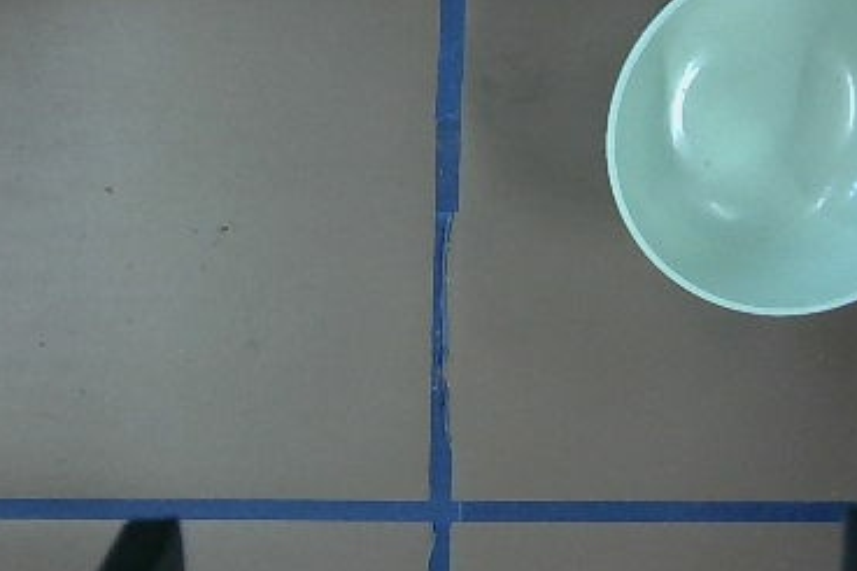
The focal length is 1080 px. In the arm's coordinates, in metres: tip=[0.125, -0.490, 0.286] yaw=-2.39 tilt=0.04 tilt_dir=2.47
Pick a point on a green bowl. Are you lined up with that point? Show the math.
Green bowl: pixel (797, 108)
Spot straight below the gripper: (452, 178)
Offset right in the picture ≈ 0.141 m
Offset up in the picture ≈ 0.027 m
Picture right, in the arm's axes = (cos(yaw), sin(yaw)) = (cos(-2.39), sin(-2.39)) = (-0.731, -0.683)
Picture up, in the arm's axes = (-sin(yaw), cos(yaw)) = (0.683, -0.731)
Move = offset right · picture right + offset up · picture up = 0.141 · (-0.731, -0.683) + 0.027 · (0.683, -0.731) = (-0.085, -0.116) m
Target = tip + move = (0.125, -0.490) + (-0.085, -0.116) = (0.040, -0.606) m
Length of the move = √((-0.085)² + (-0.116)²) = 0.144 m
Lined up (within 0.02 m)? 0.144 ≥ 0.02, so no
